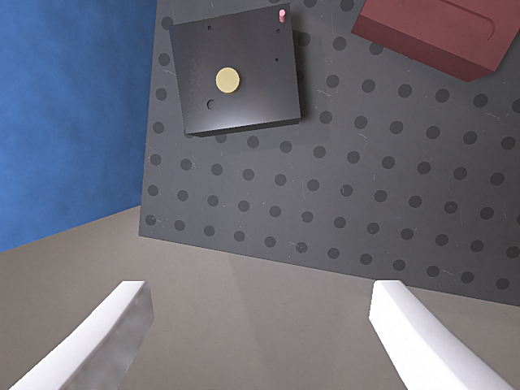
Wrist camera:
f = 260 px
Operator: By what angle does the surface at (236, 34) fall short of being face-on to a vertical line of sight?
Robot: 0°.
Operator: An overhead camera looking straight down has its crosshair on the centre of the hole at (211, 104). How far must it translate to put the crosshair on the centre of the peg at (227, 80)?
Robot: 3.9 centimeters.
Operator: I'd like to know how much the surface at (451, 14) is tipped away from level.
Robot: 0°.
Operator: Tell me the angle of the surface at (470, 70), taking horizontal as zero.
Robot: 90°.
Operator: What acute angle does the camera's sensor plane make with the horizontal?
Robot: 10°.
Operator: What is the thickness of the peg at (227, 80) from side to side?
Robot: 3.2 centimeters.
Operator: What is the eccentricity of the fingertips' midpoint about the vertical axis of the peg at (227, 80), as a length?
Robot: 16.1 centimeters.
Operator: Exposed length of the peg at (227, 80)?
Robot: 1.4 centimeters.
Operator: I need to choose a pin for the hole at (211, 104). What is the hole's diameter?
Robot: 1.5 centimeters.
